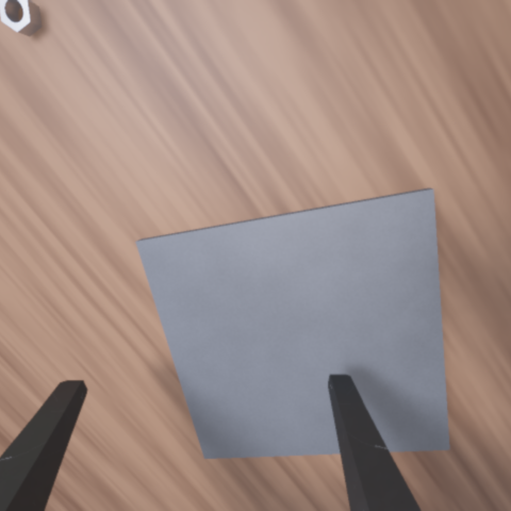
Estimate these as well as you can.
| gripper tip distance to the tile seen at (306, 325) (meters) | 0.039 |
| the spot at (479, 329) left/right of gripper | right |
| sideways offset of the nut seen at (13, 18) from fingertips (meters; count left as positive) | 0.058 |
